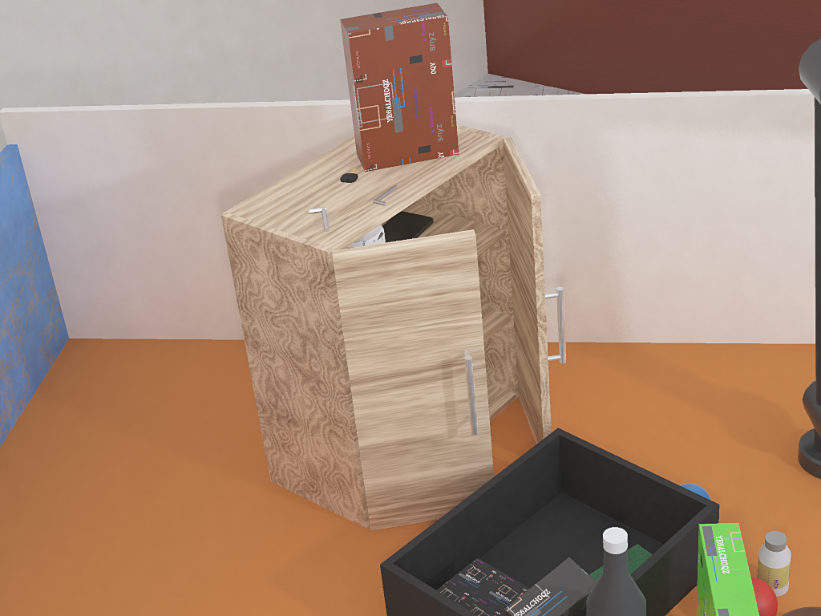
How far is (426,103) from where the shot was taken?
2103 millimetres

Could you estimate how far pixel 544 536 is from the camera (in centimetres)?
214.9

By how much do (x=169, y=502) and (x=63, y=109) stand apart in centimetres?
74.6

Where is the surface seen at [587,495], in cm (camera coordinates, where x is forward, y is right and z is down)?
(219.0, 28.1, 29.7)

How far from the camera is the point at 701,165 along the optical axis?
236.6 centimetres

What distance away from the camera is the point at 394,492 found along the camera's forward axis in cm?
216.4

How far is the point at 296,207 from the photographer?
2.060 m

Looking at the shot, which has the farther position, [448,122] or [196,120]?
[196,120]

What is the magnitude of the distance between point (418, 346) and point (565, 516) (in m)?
0.391

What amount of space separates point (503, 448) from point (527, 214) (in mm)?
464

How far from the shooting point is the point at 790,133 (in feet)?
7.579

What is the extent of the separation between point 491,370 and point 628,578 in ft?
2.589

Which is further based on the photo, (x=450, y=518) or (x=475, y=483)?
(x=475, y=483)

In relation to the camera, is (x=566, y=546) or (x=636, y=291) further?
(x=636, y=291)

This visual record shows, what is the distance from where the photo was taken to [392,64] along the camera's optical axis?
6.751 feet

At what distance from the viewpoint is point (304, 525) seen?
2227 mm

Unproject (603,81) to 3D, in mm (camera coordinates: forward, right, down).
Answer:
(5354, 749, -879)

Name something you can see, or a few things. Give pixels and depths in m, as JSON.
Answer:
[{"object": "hex key", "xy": [323, 214], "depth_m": 2.018}, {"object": "bottle", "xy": [774, 562], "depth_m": 1.967}]
